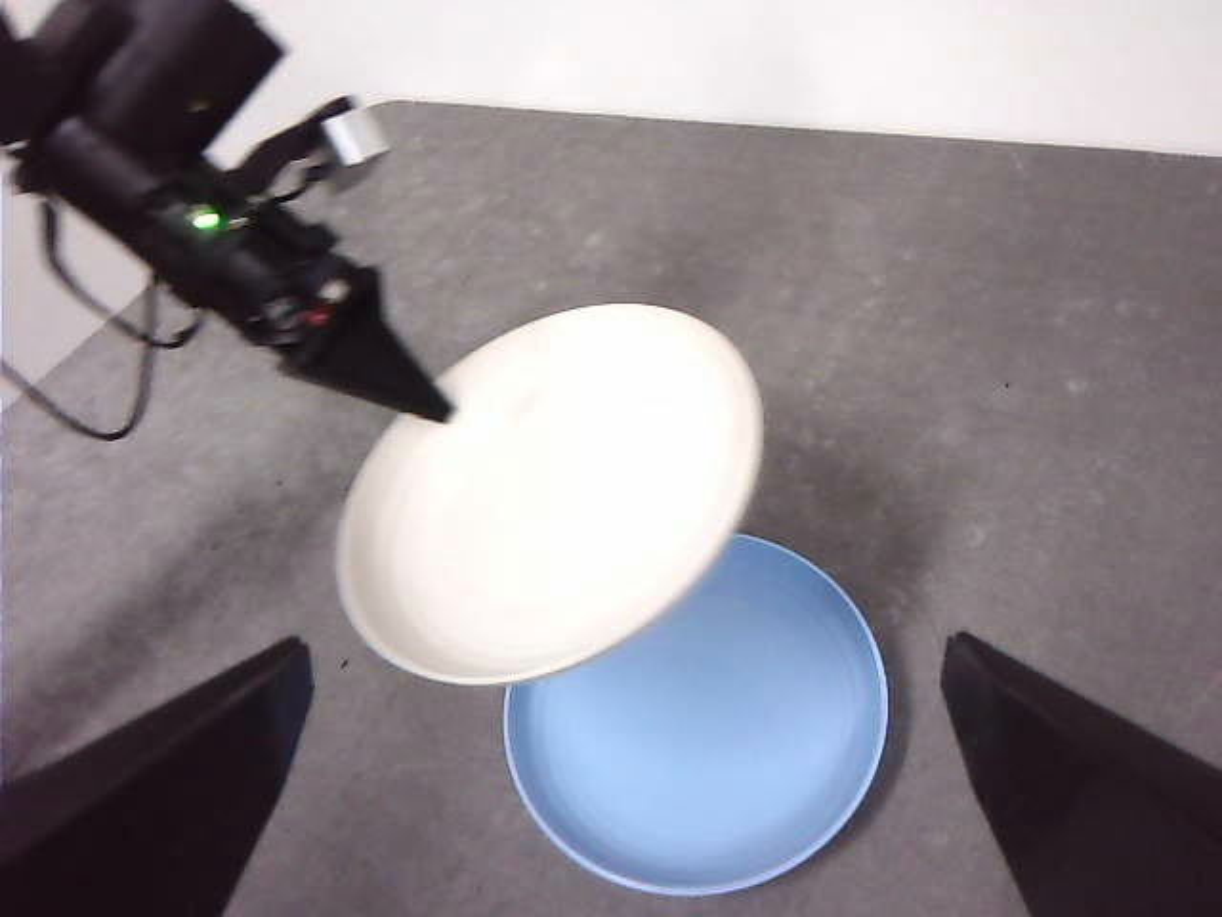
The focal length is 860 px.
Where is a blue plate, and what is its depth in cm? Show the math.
Pixel: (726, 747)
Endpoints: (553, 843), (872, 632)
Apparent span = sqrt((872 - 553)^2 + (843 - 632)^2) = 382 px
Real span ≈ 18.9 cm
Distance from the camera = focal length * real span / apparent span = 860 * 18.9 / 382 = 42.5 cm
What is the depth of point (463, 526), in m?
0.388
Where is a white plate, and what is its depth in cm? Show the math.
Pixel: (556, 497)
Endpoints: (354, 624), (745, 364)
Apparent span = sqrt((745 - 354)^2 + (624 - 364)^2) = 470 px
Real span ≈ 19.5 cm
Distance from the camera = focal length * real span / apparent span = 860 * 19.5 / 470 = 35.7 cm
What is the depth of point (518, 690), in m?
0.472
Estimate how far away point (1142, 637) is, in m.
0.444
